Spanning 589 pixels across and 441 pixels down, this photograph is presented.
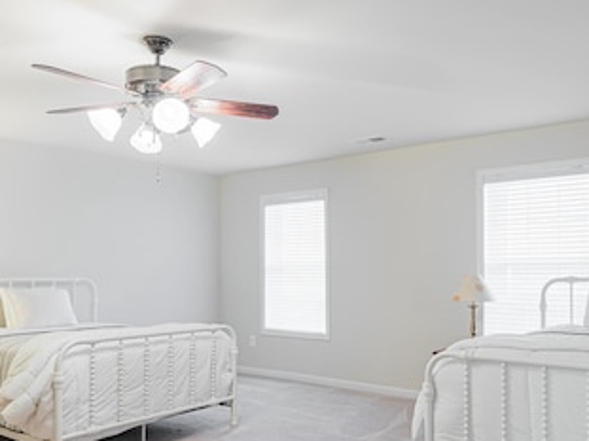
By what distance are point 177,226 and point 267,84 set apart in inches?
127

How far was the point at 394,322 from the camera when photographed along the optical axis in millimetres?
5628

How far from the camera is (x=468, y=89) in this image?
3.92 m

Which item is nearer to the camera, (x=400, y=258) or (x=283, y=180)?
(x=400, y=258)

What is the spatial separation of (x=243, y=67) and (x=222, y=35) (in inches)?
18.0

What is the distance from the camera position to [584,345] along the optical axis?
2.78 metres

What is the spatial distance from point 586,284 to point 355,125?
218cm

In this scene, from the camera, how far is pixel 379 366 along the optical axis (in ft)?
18.7

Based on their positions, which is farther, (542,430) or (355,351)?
(355,351)

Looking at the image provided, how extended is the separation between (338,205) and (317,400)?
6.46ft

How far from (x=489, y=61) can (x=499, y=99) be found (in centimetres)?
76

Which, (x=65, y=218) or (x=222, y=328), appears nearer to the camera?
(x=222, y=328)

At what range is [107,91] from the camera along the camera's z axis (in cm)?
412

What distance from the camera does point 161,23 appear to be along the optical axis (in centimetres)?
299

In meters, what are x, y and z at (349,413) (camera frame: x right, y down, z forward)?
(0.47, 1.62, 4.89)

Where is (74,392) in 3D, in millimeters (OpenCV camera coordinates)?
(-1292, 1027, 3572)

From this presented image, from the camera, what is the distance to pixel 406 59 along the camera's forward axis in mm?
3406

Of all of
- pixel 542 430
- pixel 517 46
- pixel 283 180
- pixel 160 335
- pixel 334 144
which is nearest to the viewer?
pixel 542 430

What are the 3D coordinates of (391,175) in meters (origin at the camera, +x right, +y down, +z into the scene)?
(0.94, -0.42, 5.78)

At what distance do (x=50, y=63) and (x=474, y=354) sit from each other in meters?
2.79

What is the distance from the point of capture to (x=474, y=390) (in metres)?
2.90

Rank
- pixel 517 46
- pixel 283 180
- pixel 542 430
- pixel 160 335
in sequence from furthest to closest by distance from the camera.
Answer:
1. pixel 283 180
2. pixel 160 335
3. pixel 517 46
4. pixel 542 430

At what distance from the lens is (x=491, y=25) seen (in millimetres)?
2928
